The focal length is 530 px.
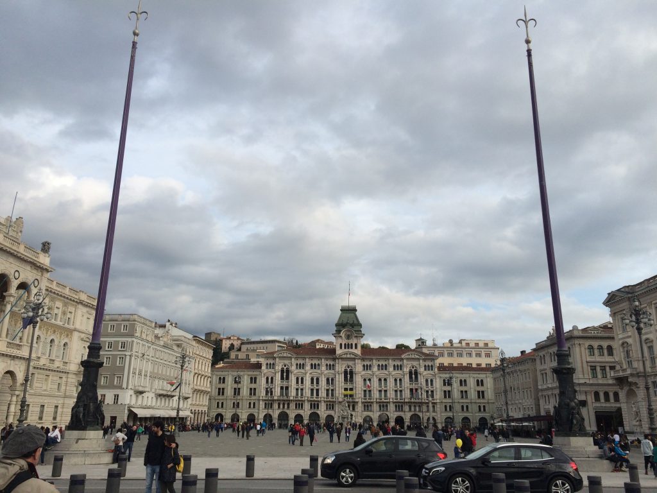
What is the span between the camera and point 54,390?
50906 mm

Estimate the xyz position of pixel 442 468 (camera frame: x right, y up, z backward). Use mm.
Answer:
(2962, -5766, -13656)

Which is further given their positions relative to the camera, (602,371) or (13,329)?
(602,371)

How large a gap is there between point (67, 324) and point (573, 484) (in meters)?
52.5

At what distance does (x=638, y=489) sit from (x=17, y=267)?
45.8 meters

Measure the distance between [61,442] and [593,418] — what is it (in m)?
67.3

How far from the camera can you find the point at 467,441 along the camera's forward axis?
86.3 feet

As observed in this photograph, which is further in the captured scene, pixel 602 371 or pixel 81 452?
pixel 602 371

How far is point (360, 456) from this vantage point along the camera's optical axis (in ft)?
53.1

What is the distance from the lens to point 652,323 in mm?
49844

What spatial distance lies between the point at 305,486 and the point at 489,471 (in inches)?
213

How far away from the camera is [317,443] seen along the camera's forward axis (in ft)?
154

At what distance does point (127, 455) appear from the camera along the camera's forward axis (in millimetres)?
24422

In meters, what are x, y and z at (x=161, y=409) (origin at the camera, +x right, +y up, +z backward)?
(-24.23, -23.67, -76.12)

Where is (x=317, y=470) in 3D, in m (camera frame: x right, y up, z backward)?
(-0.41, -8.60, -20.14)

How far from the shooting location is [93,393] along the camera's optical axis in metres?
20.6

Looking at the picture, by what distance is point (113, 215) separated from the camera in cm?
2334

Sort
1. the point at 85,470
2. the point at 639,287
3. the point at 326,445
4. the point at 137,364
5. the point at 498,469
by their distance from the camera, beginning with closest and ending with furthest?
the point at 498,469
the point at 85,470
the point at 326,445
the point at 639,287
the point at 137,364

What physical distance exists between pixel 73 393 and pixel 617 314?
58696mm

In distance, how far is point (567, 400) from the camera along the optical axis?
2064 cm

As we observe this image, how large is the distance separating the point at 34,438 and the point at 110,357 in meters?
69.3

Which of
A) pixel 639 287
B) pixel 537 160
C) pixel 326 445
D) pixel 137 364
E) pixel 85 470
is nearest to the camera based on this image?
pixel 85 470
